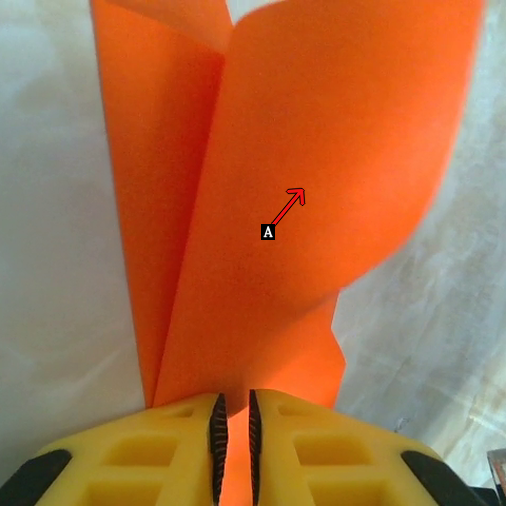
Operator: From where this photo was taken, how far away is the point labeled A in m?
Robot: 0.093 m.
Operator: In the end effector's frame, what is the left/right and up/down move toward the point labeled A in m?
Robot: Right by 0.015 m; up by 0.045 m.
